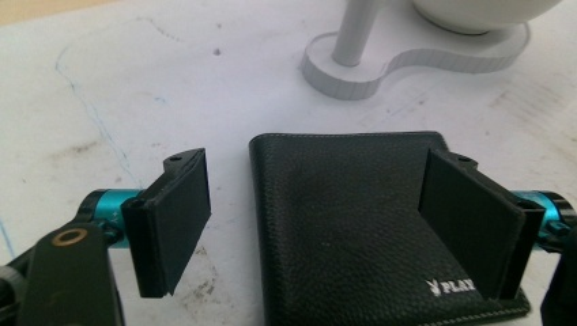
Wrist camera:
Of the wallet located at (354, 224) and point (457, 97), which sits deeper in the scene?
point (457, 97)
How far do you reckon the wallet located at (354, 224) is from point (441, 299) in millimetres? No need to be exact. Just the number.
47
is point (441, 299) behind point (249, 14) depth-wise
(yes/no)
no
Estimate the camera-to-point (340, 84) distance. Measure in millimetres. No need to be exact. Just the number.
196
